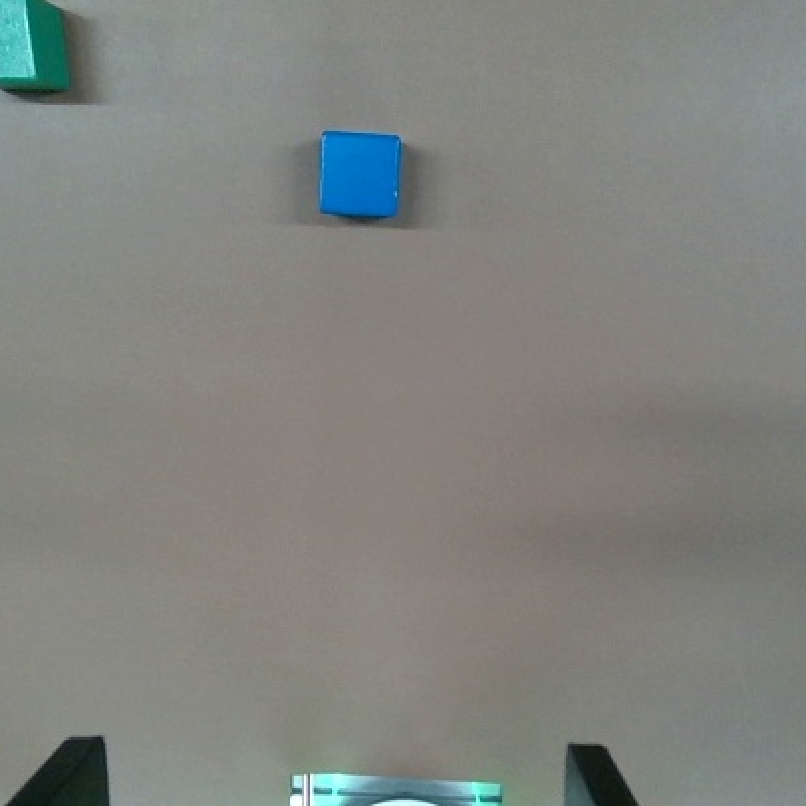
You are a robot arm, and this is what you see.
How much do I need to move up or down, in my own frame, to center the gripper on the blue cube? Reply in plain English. The up/down move of the end effector in its own frame that lines it up with the blue cube is 21.5cm up.
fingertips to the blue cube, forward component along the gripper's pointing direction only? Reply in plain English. To be level with the blue cube, the gripper must still advance 36.5cm.
